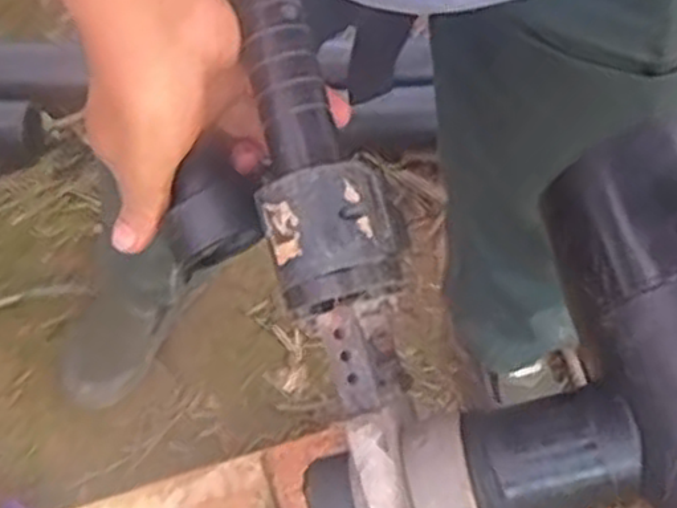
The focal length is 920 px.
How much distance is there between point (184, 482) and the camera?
1031 mm

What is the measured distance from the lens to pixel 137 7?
0.372 m

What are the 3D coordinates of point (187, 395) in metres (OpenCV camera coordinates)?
(-0.185, 0.174, 1.106)

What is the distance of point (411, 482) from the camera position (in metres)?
0.386

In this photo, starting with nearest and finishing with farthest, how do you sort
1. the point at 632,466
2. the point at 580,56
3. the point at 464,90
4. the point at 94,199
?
1. the point at 632,466
2. the point at 580,56
3. the point at 464,90
4. the point at 94,199

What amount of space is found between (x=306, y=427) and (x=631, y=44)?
0.653 m

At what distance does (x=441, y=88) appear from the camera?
68.2cm

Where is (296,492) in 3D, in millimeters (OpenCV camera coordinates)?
(-47, 258, 989)

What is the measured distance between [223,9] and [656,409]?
9.63 inches

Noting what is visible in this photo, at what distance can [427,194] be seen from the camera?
52.52 inches

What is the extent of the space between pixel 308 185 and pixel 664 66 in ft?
0.976

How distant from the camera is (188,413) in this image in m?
1.096

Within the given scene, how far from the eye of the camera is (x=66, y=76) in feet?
4.343

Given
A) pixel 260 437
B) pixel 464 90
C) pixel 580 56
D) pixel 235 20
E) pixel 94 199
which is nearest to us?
pixel 235 20

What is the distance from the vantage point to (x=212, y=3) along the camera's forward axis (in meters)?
0.400

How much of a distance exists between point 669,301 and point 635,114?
275 mm

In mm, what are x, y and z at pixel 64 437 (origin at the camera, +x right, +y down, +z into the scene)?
(-328, 219, 1067)

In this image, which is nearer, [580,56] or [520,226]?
[580,56]

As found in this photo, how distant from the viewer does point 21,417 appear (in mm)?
1064

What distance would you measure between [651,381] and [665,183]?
8.5cm

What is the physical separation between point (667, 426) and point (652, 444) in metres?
0.010

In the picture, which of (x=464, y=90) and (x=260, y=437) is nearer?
(x=464, y=90)

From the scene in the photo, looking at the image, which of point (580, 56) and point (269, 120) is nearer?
point (269, 120)
